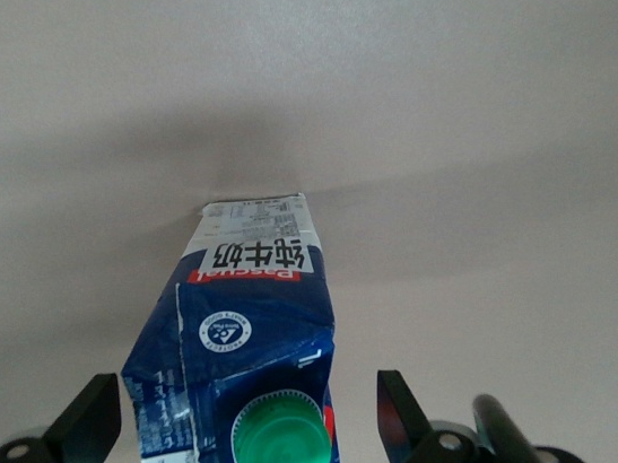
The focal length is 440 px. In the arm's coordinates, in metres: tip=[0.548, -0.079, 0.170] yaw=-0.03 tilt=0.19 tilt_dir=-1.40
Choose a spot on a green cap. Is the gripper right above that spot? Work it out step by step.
Green cap: at (277, 446)
Where the gripper would land: (248, 378)
Gap right in the image ≈ 0.009 m
Gap up in the image ≈ 0.000 m
Image right, in the arm's axes = (cos(yaw), sin(yaw)) = (cos(-0.03), sin(-0.03)) = (1.000, -0.030)
Image up, in the arm's axes = (-sin(yaw), cos(yaw)) = (0.030, 1.000)
Move = gap right · image right + gap up · image up = 0.009 · (1.000, -0.030) + 0.000 · (0.030, 1.000) = (0.009, 0.000) m
Goal = tip + move = (0.548, -0.079) + (0.009, 0.000) = (0.557, -0.079) m
Length of the move = √(0.009² + 0.000²) = 0.009 m
Lined up (within 0.02 m)? 0.009 < 0.02, so yes
